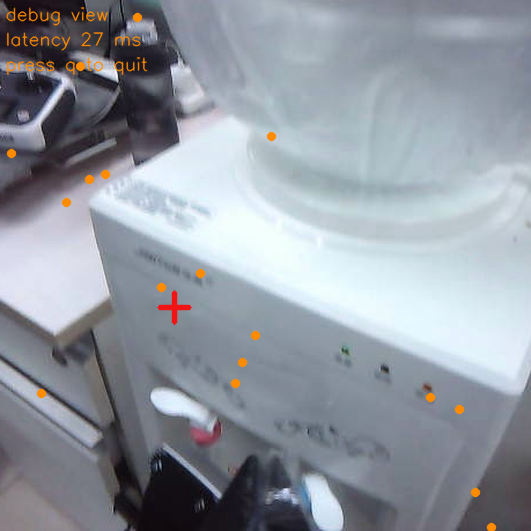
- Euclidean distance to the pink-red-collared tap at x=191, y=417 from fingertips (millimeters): 350
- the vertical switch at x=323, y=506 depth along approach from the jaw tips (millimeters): 156
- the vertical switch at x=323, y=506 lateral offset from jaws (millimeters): 16 right
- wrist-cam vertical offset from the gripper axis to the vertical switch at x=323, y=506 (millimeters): 256 down
